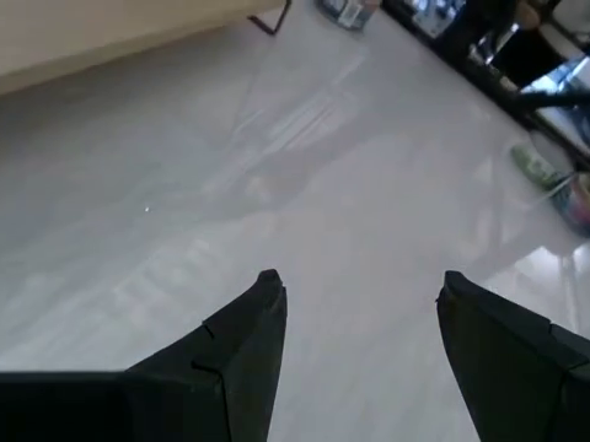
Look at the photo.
Is point <192, 270> located more distant from the camera compared to point <552, 415>? Write 1 for yes and 0 for no.
Answer: 1
Is point <361, 300> located more distant from the camera compared to point <429, 104>? Write 1 for yes and 0 for no.
Answer: 0
Is point <354, 238> located more distant from the camera compared to point <588, 171>? Write 1 for yes and 0 for no.
Answer: 0
How far does point <354, 238> sit from point <105, 117> in metres? A rough figure will do.
Answer: 0.19
So how far away from us is point <105, 117> in this picture in metres? A rough figure will do.
Answer: 0.27
What distance is there between point <588, 171> and point <192, 270> in metres? A rough figure will do.
Answer: 0.69
Measure point <429, 104> to point <361, 300>, straight line. Answer in metres. A rough figure will do.
Answer: 0.35
